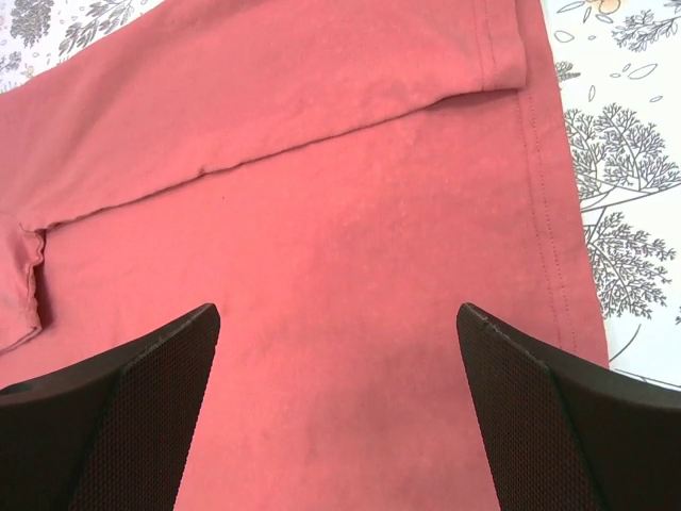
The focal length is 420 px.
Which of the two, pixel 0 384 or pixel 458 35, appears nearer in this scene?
pixel 458 35

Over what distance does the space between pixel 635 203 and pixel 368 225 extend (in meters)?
0.126

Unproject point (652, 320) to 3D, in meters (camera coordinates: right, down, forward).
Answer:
(0.136, 0.027, 0.180)

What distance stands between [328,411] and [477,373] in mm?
130

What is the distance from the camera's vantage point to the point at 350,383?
234 mm

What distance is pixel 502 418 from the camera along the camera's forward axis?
0.109 meters

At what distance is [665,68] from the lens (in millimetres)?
182

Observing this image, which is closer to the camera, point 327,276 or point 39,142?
point 327,276

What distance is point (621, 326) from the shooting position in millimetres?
185

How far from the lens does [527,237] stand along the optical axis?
20.1 cm

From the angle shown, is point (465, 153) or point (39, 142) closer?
point (465, 153)

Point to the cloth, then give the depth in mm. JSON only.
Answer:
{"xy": [319, 213], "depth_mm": 245}

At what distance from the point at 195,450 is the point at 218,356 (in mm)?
66

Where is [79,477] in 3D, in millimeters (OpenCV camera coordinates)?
(-45, 38, 72)

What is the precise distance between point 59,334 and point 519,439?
356 millimetres

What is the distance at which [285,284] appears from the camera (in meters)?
0.252

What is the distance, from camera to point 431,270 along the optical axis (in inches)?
8.60

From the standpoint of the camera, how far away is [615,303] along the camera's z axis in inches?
7.32
